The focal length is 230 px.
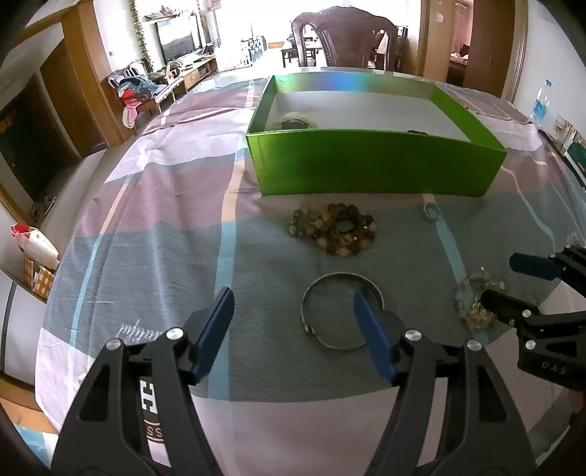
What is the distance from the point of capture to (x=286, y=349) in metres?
0.142

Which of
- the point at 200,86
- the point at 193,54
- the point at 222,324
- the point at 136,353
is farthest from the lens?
the point at 193,54

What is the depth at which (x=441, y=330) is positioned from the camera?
0.442 ft

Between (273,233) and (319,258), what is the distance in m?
0.048

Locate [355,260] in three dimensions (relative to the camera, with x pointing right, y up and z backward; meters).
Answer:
(0.051, -0.023, -0.179)

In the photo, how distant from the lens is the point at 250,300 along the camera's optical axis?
0.544 feet

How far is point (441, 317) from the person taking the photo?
141 millimetres

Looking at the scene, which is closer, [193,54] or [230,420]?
[230,420]

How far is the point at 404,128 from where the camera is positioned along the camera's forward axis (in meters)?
0.291

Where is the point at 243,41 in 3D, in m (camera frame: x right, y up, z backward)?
(-1.022, 3.884, -3.287)

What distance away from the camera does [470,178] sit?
187mm

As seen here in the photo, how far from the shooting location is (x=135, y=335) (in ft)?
0.489

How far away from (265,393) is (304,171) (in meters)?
0.184

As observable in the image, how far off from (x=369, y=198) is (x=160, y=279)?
0.705 ft

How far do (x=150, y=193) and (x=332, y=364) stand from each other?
0.910 feet

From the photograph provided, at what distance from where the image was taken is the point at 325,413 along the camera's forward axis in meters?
0.112

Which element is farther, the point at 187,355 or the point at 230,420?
the point at 230,420
